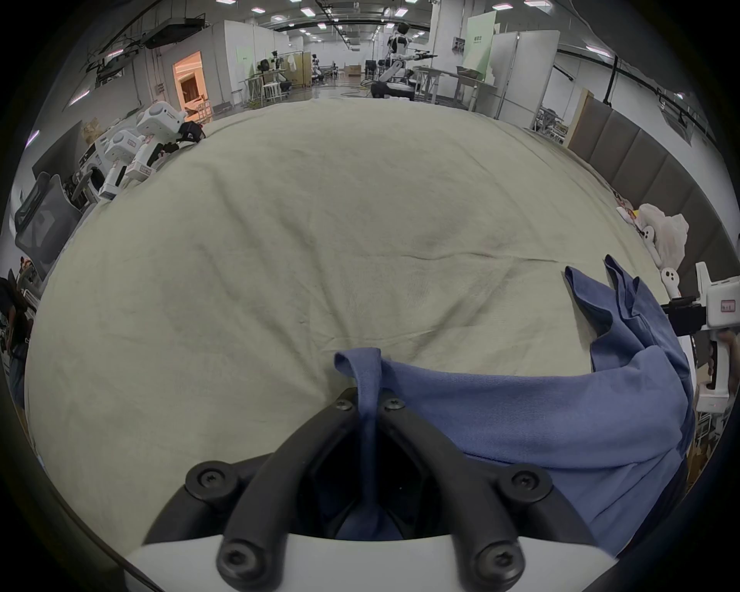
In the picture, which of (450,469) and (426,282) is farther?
(426,282)

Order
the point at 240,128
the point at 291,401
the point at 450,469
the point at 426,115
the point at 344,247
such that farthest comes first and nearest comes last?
the point at 426,115, the point at 240,128, the point at 344,247, the point at 291,401, the point at 450,469

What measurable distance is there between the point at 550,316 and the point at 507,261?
0.171 feet

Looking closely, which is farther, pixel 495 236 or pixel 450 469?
pixel 495 236

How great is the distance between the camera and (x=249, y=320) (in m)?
0.111

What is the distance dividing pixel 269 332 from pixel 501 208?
0.755ft

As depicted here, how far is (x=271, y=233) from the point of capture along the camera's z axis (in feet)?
0.480

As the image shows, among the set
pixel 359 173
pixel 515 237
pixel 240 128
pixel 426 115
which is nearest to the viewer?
pixel 515 237

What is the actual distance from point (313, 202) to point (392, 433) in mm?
171

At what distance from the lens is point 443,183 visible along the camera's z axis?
0.198m

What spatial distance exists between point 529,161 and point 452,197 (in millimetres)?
331

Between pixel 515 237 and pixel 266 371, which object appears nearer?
pixel 266 371

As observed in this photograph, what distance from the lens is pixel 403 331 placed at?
111 millimetres

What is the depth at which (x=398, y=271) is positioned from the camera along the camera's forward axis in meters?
0.132

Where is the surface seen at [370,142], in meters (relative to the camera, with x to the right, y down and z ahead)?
(0.000, -0.215, 0.255)

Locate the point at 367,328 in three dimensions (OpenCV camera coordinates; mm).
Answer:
(-2, 16, 111)

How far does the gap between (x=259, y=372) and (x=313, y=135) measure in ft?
1.115

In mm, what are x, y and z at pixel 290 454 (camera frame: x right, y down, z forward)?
(-25, 50, 55)

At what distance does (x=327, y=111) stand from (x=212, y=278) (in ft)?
1.615

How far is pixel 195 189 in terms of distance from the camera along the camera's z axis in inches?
7.65

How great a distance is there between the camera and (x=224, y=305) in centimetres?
11.4

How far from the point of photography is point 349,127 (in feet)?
0.975

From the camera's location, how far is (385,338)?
0.109 m
